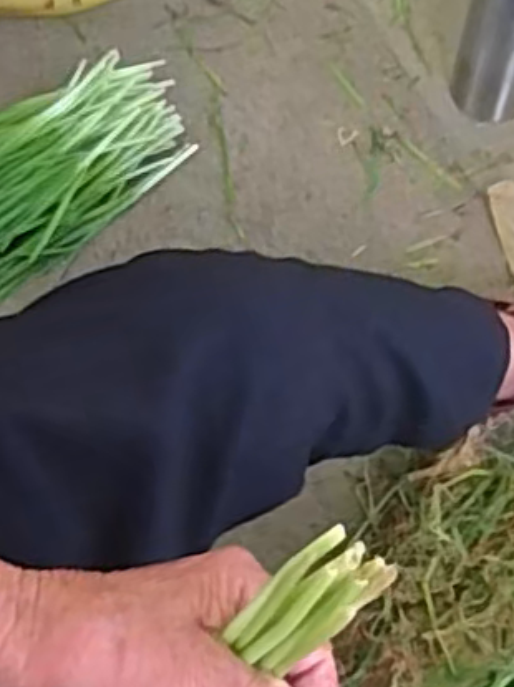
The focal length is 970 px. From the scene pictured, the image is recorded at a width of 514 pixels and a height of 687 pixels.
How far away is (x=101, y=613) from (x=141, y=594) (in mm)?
18

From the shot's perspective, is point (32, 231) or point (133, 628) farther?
point (32, 231)

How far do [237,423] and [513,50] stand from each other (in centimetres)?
58.0

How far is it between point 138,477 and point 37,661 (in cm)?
12.6

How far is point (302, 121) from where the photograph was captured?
0.979 meters

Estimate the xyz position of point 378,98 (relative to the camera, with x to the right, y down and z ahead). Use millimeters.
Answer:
(125, -250, 986)

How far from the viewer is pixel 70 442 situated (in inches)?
16.34

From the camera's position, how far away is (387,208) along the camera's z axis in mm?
933

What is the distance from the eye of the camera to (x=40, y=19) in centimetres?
104.0

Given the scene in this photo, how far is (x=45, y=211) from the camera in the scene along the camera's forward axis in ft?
3.002

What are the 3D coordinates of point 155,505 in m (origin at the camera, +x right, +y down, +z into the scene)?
(-0.045, 0.072, 0.432)

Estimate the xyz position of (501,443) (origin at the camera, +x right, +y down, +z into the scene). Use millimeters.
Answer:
(202, 83, 787)

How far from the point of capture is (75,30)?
1039 millimetres

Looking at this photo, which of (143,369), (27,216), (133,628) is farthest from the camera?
(27,216)

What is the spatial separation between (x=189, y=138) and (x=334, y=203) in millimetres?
159

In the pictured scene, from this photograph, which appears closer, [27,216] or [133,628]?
[133,628]

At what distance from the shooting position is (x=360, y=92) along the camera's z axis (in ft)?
3.252

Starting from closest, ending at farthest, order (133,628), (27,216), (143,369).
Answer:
(133,628) → (143,369) → (27,216)

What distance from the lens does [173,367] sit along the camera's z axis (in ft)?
1.383

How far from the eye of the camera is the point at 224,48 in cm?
102.4

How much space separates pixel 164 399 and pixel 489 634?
393 mm

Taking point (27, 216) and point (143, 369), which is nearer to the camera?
point (143, 369)

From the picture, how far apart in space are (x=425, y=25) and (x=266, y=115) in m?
0.210
